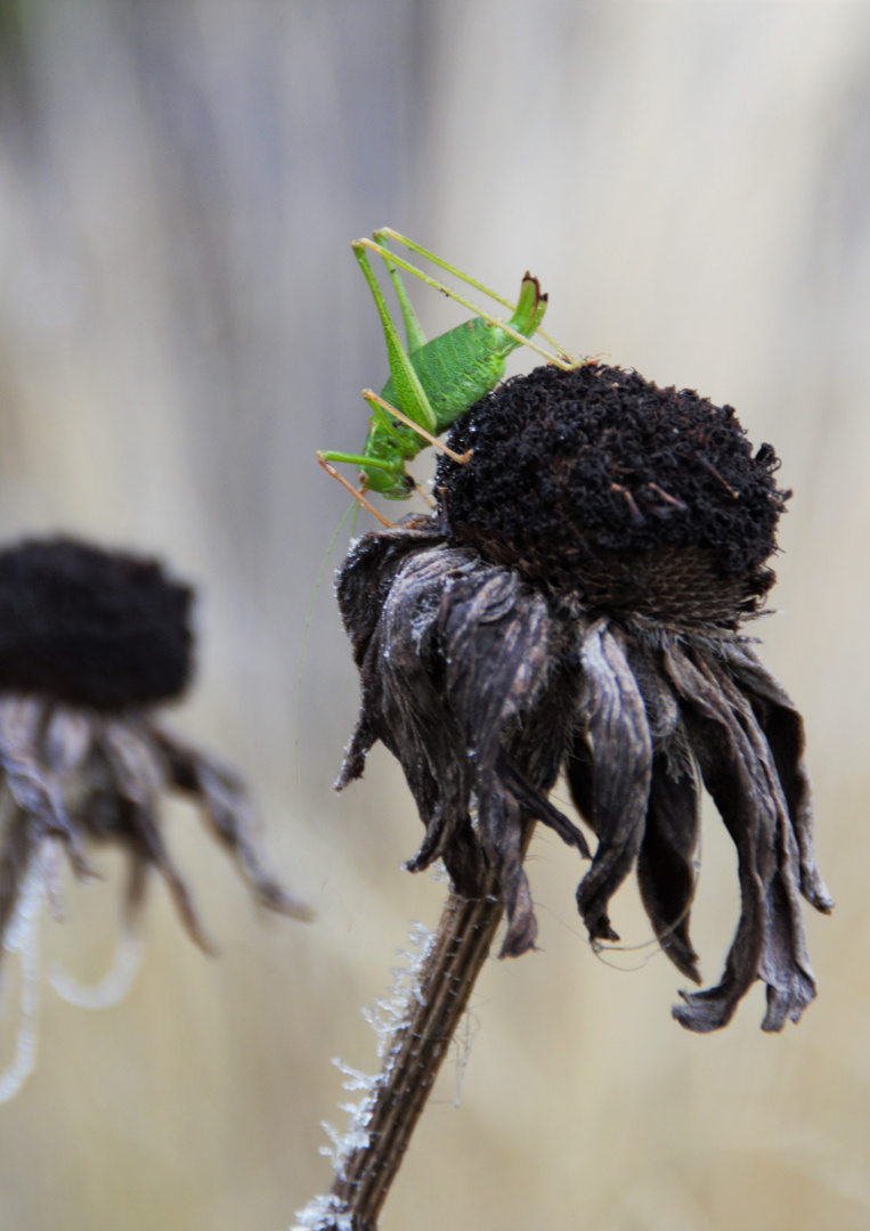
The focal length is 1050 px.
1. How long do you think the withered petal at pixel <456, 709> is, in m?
0.023 m
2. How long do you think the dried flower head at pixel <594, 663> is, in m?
0.036 m
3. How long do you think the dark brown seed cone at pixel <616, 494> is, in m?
0.018 m
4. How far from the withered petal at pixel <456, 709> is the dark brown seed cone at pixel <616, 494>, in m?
0.014 m
